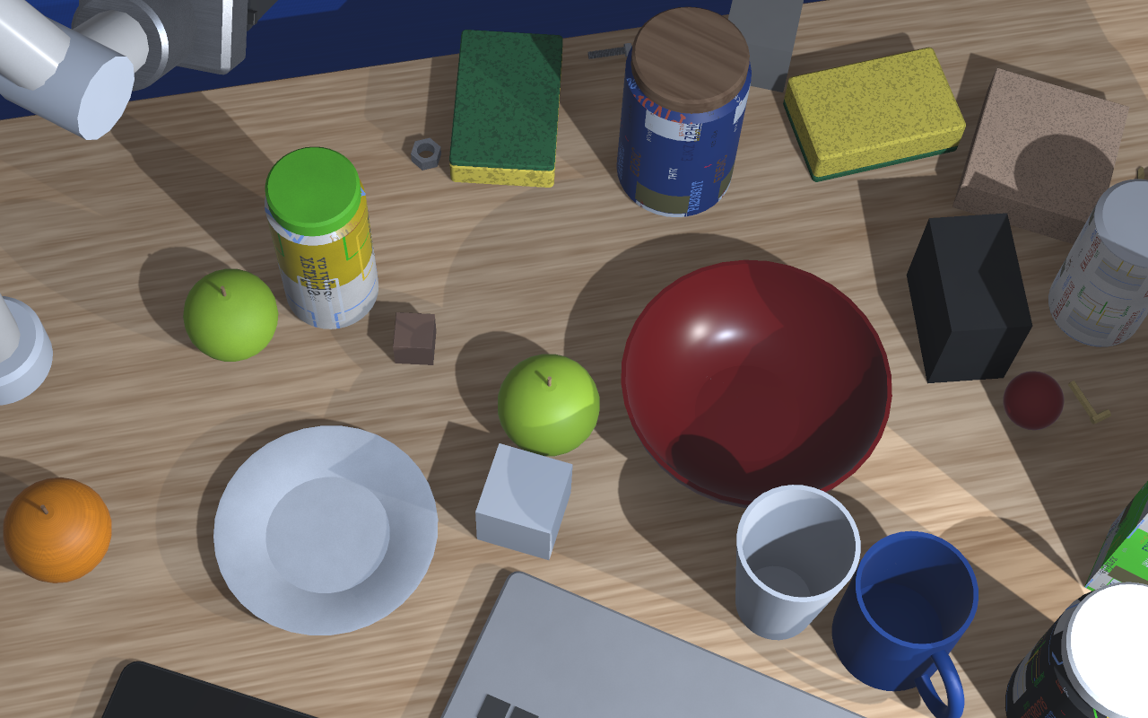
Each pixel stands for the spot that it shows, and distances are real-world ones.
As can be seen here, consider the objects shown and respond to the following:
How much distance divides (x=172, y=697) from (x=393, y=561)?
0.16m

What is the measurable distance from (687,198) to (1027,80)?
27.1 centimetres

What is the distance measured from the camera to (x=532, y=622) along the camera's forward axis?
115.5cm

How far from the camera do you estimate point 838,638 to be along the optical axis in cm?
115.0

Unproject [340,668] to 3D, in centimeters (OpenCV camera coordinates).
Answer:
(-14.8, 19.5, 115.0)

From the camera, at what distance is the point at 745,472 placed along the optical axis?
1211 millimetres

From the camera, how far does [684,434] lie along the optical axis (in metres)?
1.22

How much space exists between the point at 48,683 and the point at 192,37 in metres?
0.41

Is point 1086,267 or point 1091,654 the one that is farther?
point 1086,267

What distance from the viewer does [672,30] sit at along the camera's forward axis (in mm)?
1195

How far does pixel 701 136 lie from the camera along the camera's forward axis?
1.20 m

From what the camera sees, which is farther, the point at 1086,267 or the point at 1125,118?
the point at 1125,118

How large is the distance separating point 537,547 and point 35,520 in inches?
12.35

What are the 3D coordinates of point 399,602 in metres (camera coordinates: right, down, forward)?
(-0.111, 0.154, 1.154)

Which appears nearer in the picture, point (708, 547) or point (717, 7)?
point (708, 547)

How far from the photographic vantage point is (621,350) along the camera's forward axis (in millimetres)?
1254

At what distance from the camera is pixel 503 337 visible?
125.6cm
